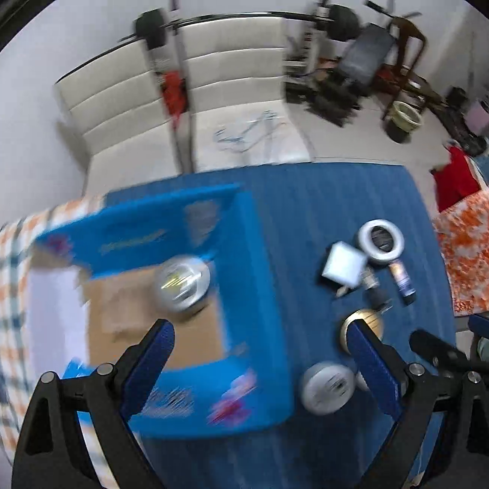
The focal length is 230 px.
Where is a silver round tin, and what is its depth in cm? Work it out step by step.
Pixel: (181, 283)
Endpoints: (177, 313), (187, 255)
Size in the image = √((187 − 177)² + (313 − 255)²) = 59 px
Real size ≈ 7.5 cm
Distance from the camera = focal length × real size / size in the image = 230 × 7.5 / 59 = 29.2 cm
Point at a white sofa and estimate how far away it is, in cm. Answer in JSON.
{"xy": [220, 75], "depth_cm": 70.2}
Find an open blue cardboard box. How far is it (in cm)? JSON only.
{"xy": [250, 286], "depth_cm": 23.5}
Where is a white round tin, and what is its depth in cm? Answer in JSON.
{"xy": [327, 388], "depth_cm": 26.5}
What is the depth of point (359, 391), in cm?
29.3
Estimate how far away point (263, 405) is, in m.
0.202
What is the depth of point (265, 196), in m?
0.376
